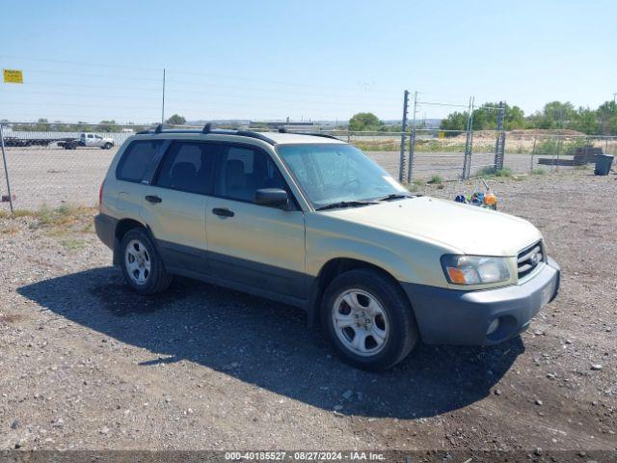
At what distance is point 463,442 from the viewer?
3.38m

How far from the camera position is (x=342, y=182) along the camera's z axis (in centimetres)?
501

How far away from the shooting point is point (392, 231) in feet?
13.4

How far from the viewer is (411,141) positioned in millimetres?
16266

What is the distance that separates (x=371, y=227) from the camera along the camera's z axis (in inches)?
164

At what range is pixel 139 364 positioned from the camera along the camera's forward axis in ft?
14.5

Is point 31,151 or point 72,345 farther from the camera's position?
point 31,151

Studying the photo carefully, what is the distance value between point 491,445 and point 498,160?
19.0 m

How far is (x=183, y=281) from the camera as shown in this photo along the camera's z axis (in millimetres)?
6461

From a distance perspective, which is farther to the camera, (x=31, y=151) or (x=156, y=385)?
(x=31, y=151)

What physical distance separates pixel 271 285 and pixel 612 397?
2754 millimetres

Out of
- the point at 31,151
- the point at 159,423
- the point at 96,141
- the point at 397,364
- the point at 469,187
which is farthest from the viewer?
the point at 96,141

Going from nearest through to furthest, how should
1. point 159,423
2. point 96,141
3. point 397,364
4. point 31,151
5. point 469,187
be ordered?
point 159,423, point 397,364, point 469,187, point 31,151, point 96,141

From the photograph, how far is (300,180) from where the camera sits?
4.71 m

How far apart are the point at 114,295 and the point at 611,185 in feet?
55.2

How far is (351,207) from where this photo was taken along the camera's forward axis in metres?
4.62

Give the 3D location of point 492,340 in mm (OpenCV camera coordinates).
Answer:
(1303, 776, 3861)

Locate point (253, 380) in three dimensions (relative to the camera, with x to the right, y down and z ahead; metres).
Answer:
(-0.42, 1.14, 4.16)

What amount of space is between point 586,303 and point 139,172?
198 inches

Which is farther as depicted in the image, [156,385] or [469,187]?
[469,187]

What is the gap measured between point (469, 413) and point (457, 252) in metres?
1.10

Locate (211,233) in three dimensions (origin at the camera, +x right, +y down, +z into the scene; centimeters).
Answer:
(-92, 2, 516)

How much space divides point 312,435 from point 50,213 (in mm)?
8750
